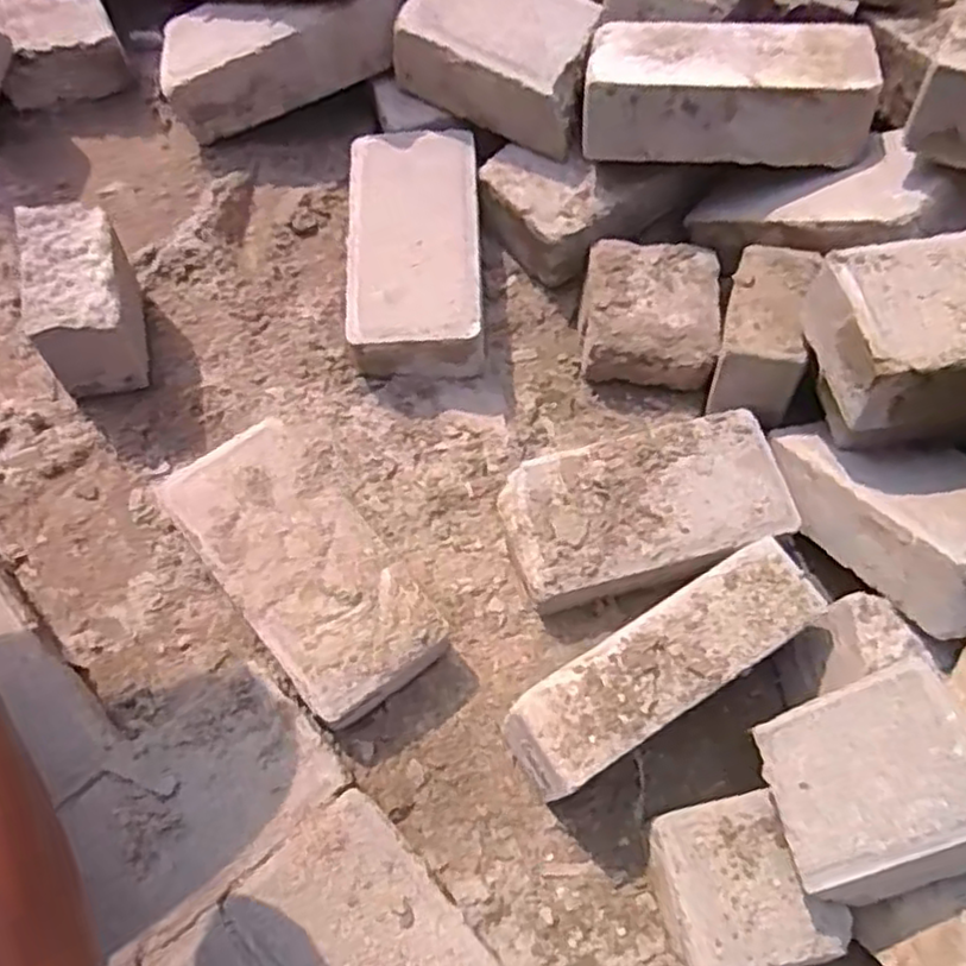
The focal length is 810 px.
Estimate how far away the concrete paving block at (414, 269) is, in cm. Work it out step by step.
Edge pixels: (414, 131), (414, 378)
Actual span ≈ 20.7 cm
Apparent span = 378 - 131 = 247 px
Distance from the camera = focal length * actual span / apparent span = 810 * 20.7 / 247 = 67.9 cm
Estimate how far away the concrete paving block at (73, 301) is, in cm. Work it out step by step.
Edge pixels: (70, 202), (92, 398)
Actual span ≈ 15.1 cm
Apparent span = sqrt((92 - 70)^2 + (398 - 202)^2) = 197 px
Distance from the camera = focal length * actual span / apparent span = 810 * 15.1 / 197 = 62.1 cm
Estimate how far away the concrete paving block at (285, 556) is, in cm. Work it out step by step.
Edge pixels: (218, 446), (399, 691)
Actual span ≈ 21.9 cm
Apparent span = sqrt((399 - 218)^2 + (691 - 446)^2) = 305 px
Distance from the camera = focal length * actual span / apparent span = 810 * 21.9 / 305 = 58.2 cm
